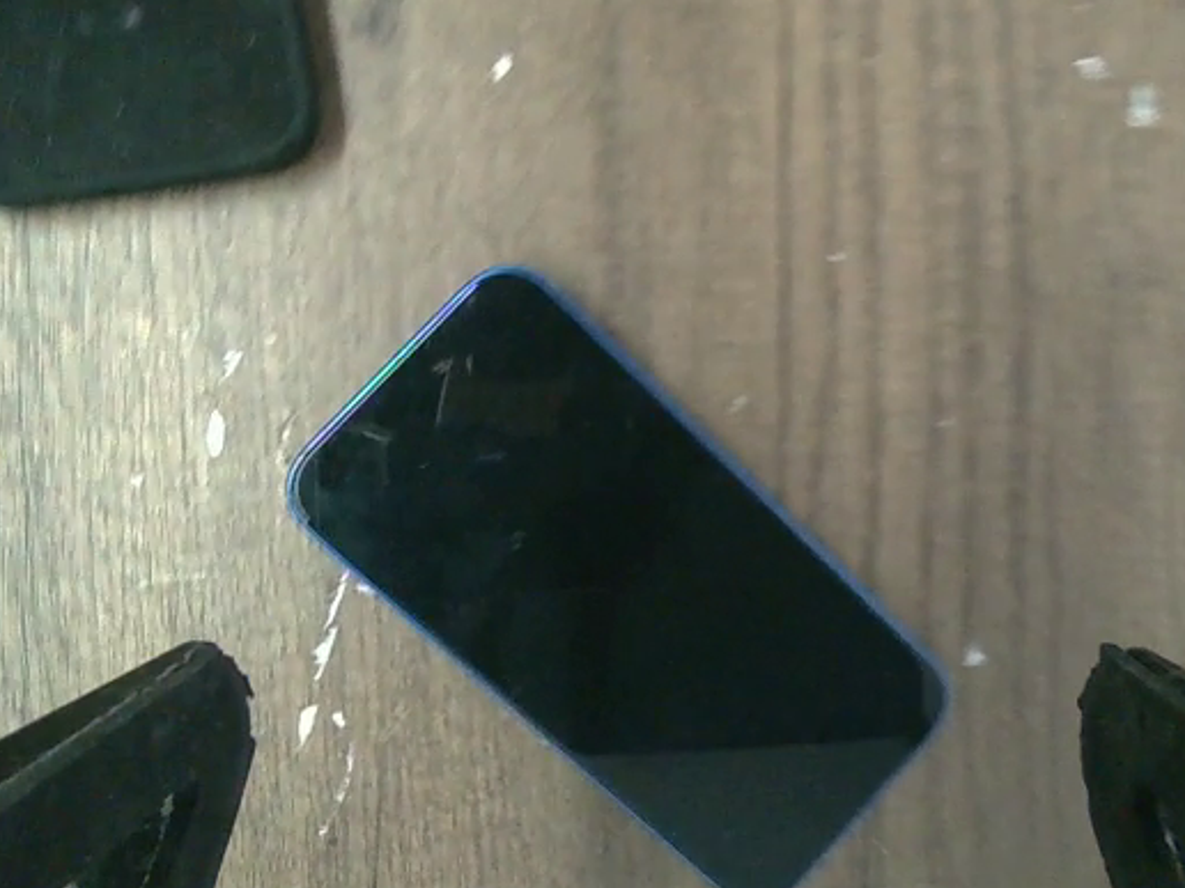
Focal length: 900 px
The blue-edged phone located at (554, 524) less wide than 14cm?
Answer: yes
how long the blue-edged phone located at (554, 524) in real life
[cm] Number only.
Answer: 14.6
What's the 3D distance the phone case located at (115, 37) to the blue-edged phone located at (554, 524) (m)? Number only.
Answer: 0.133
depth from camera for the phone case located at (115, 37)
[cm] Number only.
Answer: 17.8
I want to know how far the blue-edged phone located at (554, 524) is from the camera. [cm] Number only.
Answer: 19.0
